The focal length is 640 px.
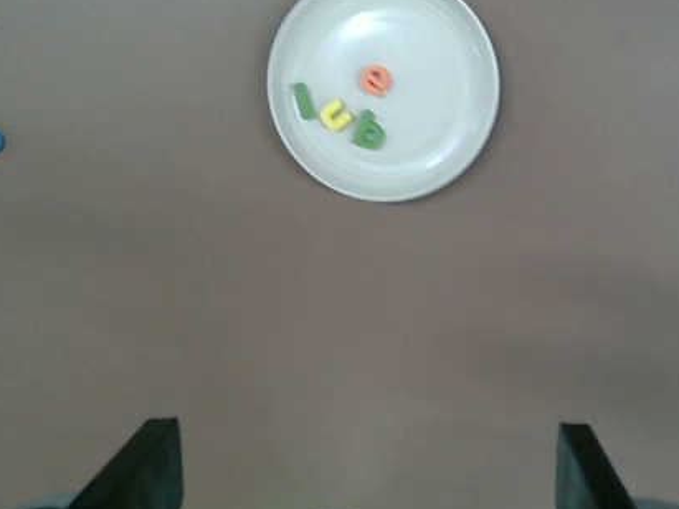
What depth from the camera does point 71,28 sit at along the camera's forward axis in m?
0.59

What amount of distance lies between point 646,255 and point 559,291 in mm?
88

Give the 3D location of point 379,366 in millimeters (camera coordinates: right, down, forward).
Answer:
(41, 109, 643)

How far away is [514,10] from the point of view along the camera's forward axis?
20.81 inches

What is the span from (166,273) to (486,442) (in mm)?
360

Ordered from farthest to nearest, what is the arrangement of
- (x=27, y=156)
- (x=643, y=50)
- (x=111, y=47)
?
(x=27, y=156) > (x=111, y=47) > (x=643, y=50)

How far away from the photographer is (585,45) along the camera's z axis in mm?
527

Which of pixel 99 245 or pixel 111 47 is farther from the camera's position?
pixel 99 245

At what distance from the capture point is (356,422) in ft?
2.18

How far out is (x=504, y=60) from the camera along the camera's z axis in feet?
1.78

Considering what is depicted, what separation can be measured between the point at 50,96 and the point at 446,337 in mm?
436

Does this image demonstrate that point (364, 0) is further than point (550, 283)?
No

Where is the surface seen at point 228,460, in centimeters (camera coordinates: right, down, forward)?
(-11.2, 21.2, 69.8)

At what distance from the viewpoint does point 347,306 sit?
2.067ft

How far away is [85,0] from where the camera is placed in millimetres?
584

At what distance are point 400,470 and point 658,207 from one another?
1.205ft

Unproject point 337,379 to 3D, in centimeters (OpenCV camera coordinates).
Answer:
(0.0, 12.3, 65.3)

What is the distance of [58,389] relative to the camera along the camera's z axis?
70.3cm

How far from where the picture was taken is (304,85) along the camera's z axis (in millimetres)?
568

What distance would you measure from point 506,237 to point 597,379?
0.17 metres

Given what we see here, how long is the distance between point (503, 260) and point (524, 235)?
31mm

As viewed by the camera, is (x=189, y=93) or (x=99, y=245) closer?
(x=189, y=93)

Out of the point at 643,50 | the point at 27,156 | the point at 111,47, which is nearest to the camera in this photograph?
the point at 643,50
